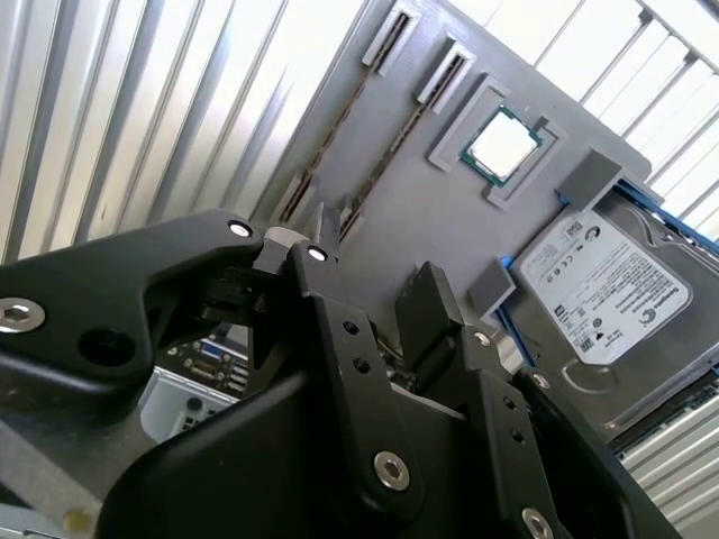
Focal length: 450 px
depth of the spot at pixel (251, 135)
Estimated at 27.9 centimetres.
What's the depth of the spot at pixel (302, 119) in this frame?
Close to 27.4 centimetres.
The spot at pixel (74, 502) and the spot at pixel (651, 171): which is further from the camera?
I'd go with the spot at pixel (651, 171).
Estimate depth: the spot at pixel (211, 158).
That's 28.7 centimetres.
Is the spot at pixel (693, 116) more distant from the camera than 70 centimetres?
No
